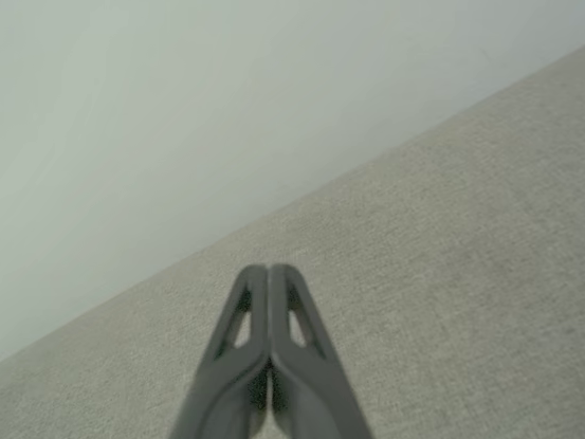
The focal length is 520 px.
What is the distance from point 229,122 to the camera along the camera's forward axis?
62.6cm

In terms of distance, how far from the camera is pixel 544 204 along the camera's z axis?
0.927ft

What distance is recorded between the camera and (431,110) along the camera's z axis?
0.625 metres

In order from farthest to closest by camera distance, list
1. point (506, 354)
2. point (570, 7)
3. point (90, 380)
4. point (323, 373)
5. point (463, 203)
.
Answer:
point (570, 7) > point (90, 380) > point (463, 203) > point (506, 354) > point (323, 373)

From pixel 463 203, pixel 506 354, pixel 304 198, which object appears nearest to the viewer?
pixel 506 354

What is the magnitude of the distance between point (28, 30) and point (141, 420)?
0.469 metres

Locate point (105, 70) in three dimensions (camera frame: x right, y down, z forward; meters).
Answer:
(-0.216, -0.172, 0.591)

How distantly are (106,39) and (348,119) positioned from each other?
291 millimetres

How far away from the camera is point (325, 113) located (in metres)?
0.624

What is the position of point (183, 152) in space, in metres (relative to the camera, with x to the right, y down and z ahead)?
(-0.137, -0.083, 0.643)

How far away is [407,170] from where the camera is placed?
1.300 ft

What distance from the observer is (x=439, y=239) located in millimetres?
303

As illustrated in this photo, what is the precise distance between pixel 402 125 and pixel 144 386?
17.27 inches

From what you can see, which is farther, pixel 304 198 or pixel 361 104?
pixel 361 104

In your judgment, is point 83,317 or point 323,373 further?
point 83,317

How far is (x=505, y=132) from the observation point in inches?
14.43

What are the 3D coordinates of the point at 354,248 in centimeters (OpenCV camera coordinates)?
(4.1, 1.9, 34.2)

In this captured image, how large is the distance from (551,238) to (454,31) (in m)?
0.393

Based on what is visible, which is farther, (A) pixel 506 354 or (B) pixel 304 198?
(B) pixel 304 198

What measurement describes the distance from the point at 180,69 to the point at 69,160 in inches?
7.43

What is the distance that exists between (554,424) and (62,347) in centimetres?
42.2

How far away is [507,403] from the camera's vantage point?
0.662 feet

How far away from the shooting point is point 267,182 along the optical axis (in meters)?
0.664
